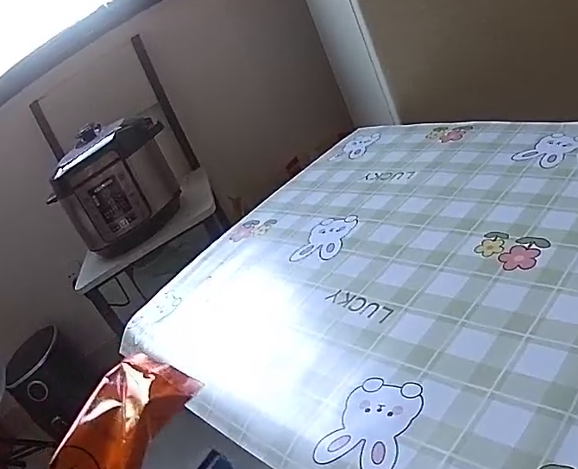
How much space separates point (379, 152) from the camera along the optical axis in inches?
33.64

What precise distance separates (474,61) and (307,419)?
2.554 ft

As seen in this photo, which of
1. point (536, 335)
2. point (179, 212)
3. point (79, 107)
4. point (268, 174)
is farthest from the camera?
point (268, 174)

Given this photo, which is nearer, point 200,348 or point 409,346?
point 409,346

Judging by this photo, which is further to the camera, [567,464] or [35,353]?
[35,353]

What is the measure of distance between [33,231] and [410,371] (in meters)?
1.396

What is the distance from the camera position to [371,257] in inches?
23.56

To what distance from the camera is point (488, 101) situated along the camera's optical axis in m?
0.977

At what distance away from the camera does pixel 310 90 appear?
155.0 cm

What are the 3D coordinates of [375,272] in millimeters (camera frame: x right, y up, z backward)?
(94, -41, -568)

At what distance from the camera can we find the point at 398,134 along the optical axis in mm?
882

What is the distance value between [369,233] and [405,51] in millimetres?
441

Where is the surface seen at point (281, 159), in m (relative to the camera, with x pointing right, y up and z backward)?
(-0.028, 0.224, -1.607)

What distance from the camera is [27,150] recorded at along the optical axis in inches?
55.45

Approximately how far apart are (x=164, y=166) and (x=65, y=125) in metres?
0.421

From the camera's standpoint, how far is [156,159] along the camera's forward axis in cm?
121.7

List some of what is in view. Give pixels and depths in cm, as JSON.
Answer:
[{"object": "pressure cooker", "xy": [114, 186], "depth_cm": 112.6}]

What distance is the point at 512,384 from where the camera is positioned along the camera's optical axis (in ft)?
1.186
